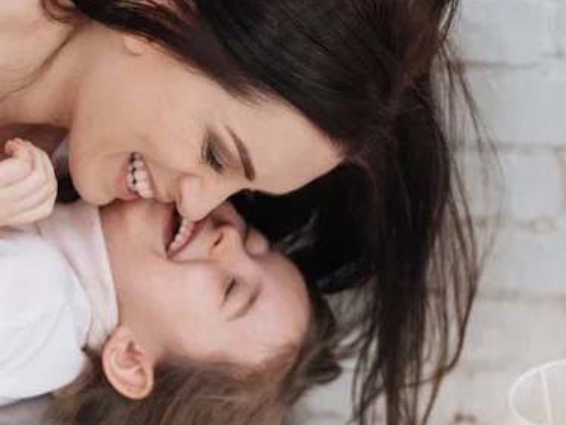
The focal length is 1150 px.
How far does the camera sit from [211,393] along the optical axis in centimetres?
151

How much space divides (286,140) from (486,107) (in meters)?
0.41

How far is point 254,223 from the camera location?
170cm

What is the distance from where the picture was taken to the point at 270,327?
1.53 meters

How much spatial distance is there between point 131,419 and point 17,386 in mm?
176

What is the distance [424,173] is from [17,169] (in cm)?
56

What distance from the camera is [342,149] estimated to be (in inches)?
52.4

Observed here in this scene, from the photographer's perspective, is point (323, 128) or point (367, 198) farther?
point (367, 198)

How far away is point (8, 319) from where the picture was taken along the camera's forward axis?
134 cm

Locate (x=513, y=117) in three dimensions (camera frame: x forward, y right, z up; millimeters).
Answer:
(1562, 309, 127)

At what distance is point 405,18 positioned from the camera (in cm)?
129

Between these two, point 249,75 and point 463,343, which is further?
point 463,343

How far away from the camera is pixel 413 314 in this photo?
1.63 metres

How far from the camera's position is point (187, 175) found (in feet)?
4.34

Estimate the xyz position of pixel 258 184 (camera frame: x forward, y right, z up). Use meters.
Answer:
(1.33, -0.03, 0.03)

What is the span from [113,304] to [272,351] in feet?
0.73

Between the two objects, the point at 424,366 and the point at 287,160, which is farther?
the point at 424,366

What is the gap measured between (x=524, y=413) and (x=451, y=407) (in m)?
0.36

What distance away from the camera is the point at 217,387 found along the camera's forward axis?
1.51m

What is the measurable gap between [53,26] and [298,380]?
23.6 inches

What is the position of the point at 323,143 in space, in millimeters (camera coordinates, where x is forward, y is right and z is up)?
(1298, 46, 78)
